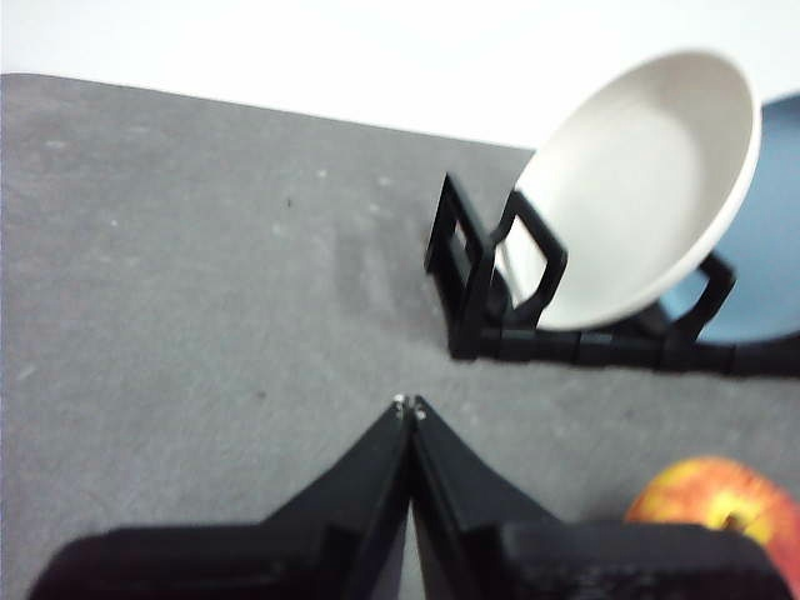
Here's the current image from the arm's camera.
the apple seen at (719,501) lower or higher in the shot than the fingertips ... lower
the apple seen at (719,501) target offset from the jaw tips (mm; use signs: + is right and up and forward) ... (117, -75, 60)
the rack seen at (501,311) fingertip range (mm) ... 255
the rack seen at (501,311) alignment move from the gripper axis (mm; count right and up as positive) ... (62, -68)
